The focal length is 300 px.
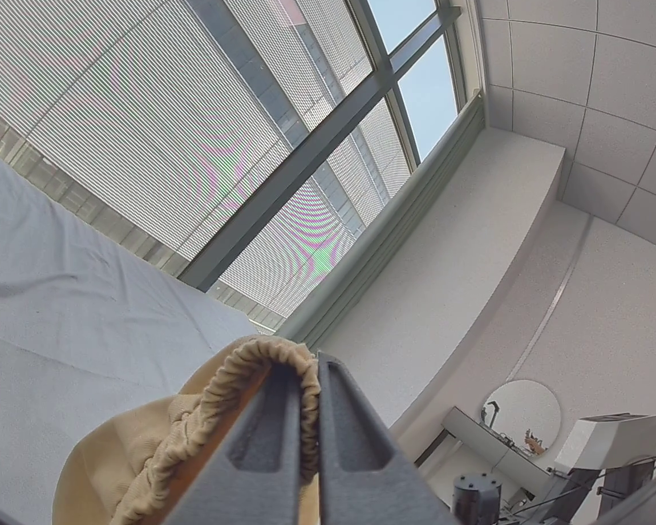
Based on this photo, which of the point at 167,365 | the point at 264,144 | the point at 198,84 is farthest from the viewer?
the point at 264,144

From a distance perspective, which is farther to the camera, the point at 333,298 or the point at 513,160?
the point at 513,160

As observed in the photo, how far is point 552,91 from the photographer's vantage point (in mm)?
1721

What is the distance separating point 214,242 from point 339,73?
1.16 meters

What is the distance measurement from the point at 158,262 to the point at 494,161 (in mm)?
2643

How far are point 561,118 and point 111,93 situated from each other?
9.712ft

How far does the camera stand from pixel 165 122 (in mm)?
972

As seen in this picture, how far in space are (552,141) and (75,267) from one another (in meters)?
3.21

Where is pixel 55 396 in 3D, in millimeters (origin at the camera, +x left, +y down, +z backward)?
(399, 227, -329)

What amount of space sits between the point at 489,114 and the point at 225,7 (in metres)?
2.47

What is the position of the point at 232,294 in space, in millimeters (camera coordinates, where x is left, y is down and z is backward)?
(527, 186, -1612)

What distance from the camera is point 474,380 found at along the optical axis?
7.687ft

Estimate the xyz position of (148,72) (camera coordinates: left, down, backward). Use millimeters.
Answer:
(667, -680, -823)

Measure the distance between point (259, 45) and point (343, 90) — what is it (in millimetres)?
613

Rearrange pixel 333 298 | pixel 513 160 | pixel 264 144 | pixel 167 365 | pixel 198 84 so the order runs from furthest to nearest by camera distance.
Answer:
1. pixel 513 160
2. pixel 333 298
3. pixel 264 144
4. pixel 198 84
5. pixel 167 365

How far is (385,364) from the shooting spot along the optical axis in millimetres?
1970

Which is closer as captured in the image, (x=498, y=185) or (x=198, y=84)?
(x=198, y=84)

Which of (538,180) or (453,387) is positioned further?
(453,387)

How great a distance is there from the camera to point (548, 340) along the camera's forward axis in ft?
7.26

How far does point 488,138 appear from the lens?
2.44 m

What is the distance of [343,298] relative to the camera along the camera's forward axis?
6.745ft

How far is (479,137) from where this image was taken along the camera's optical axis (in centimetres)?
247.0

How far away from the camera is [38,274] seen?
46.3cm
